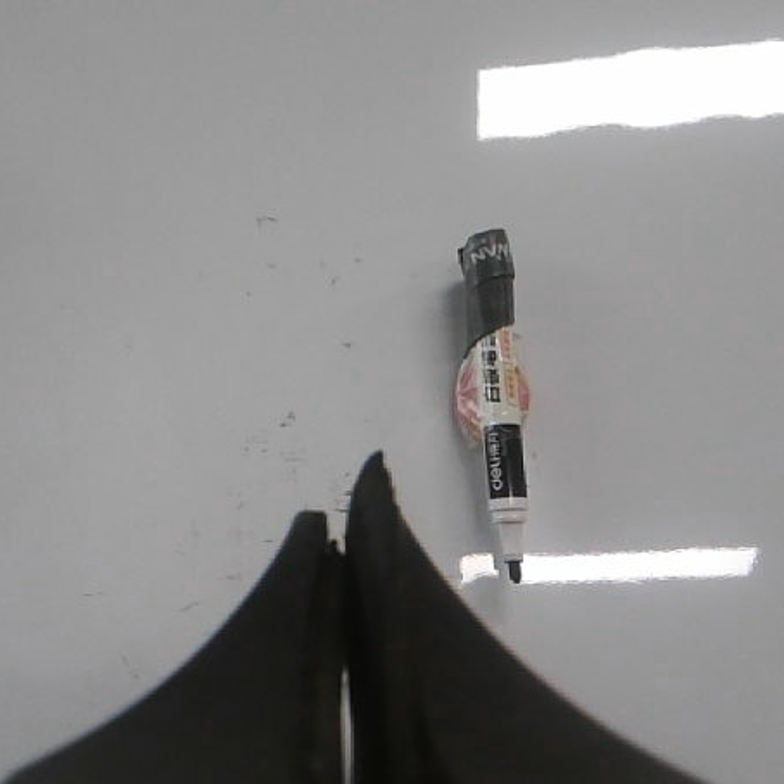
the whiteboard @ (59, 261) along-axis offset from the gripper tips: 27.9 centimeters
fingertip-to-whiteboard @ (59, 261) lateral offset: 12.6 centimeters to the left
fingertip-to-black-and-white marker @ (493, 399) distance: 21.9 centimeters
